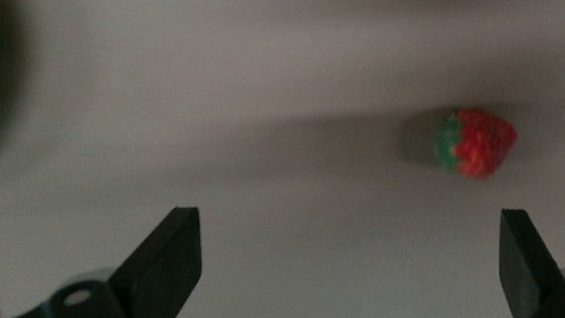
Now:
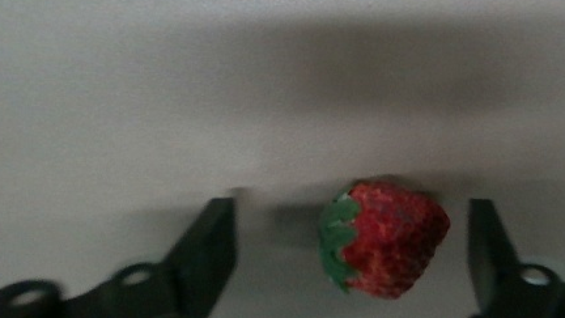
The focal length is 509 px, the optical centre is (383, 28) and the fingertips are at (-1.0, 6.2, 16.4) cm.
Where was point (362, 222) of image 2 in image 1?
[465, 132]
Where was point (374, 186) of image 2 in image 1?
[471, 111]
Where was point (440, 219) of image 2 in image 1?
[512, 132]
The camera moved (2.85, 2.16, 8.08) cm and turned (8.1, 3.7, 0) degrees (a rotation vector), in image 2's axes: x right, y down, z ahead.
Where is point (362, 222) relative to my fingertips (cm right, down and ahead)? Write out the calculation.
Match in image 1: (465, 132)
Lens distortion: small
Without the rotation = (465, 132) rotated by (-8.1, -3.7, 0) degrees = (434, 209)
Disparity in x = 434 - 362 = 72 px
Pixels from centre = 434 - 383 = 51 px
Depth = (focal length * move right - pixels from centre * move ahead) / disparity = (509 * 2.85 - 51 * 8.08) / 72 = (1450.65 - 412.08) / 72 = 1038.57 / 72 = 14.4 cm
Right of the camera = (x - centre x) * depth / focal length = (362 - 383) * 14.4 / 509 = -0.6 cm
Down from the camera = (y - centre y) * depth / focal length = (222 - 28) * 14.4 / 509 = 5.5 cm
Offset = (right, down, depth) - fingertips = (-0.6, 5.5, 14.4) - (-1.0, 6.2, 16.4) = (0.4, -0.7, -2.0) cm
If I closed now, would that point be between the fingertips? yes
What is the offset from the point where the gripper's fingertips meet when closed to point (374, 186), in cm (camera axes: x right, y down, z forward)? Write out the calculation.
Match in image 1: (471, 111)
Lens distortion: small
Without the rotation = (471, 111) rotated by (-8.1, -3.7, 0) degrees = (440, 186)
Disparity in x = 440 - 374 = 66 px
Pixels from centre = 440 - 383 = 57 px
Depth = (focal length * move right - pixels from centre * move ahead) / disparity = (509 * 2.85 - 57 * 8.08) / 66 = (1450.65 - 460.56) / 66 = 990.09 / 66 = 15.0 cm
Right of the camera = (x - centre x) * depth / focal length = (374 - 383) * 15.0 / 509 = -0.3 cm
Down from the camera = (y - centre y) * depth / focal length = (186 - 28) * 15.0 / 509 = 4.7 cm
Offset = (right, down, depth) - fingertips = (-0.3, 4.7, 15.0) - (-1.0, 6.2, 16.4) = (0.7, -1.5, -1.4) cm
If I closed now, would that point be between the fingertips? maybe
